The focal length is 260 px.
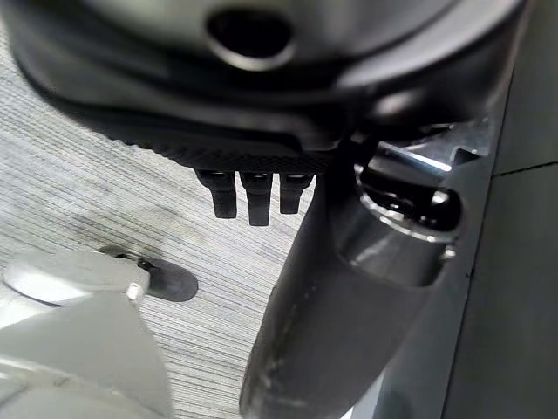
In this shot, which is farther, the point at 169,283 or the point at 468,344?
the point at 468,344

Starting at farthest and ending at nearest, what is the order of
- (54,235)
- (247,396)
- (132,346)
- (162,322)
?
(162,322) > (54,235) > (132,346) > (247,396)

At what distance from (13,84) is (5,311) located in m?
0.505

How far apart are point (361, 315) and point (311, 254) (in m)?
0.018

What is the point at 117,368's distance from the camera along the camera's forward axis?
0.404 feet

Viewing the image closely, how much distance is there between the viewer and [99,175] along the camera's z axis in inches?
20.29

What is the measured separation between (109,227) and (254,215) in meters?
0.461

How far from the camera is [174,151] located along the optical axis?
0.069 meters

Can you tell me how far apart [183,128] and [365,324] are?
6.0 centimetres

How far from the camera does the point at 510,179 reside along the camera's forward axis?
0.736 meters

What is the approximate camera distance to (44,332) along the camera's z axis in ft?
0.411

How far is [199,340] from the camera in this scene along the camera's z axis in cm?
59.0

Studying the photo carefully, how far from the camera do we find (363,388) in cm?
7.3

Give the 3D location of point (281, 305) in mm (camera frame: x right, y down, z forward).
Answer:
(-3, 24, 75)

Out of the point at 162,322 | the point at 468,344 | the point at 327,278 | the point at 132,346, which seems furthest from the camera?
the point at 468,344

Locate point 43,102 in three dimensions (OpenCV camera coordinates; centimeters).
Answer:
(-46.2, -21.6, 48.3)

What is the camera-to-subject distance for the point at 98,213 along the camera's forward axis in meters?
0.512

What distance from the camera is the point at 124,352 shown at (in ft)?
0.455

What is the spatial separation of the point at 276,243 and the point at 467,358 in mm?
539

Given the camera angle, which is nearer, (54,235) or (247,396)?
(247,396)

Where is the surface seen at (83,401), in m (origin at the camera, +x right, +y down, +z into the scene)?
(-0.074, 0.065, 0.093)

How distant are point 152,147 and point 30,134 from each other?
0.610m

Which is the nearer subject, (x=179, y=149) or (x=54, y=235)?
(x=179, y=149)
